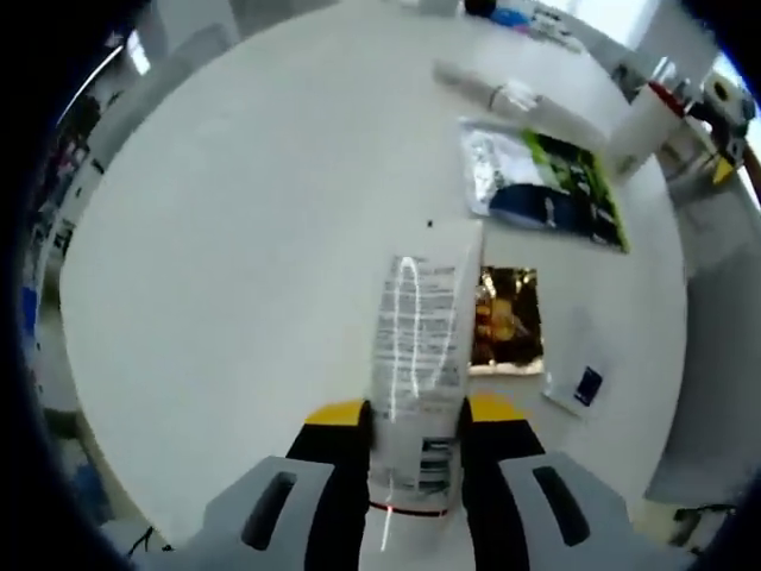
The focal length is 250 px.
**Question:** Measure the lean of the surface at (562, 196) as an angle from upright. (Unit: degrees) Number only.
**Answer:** 88

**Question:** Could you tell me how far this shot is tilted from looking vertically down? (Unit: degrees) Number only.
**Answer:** 18

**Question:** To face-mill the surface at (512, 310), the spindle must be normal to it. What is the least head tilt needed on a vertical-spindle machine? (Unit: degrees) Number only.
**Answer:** 1

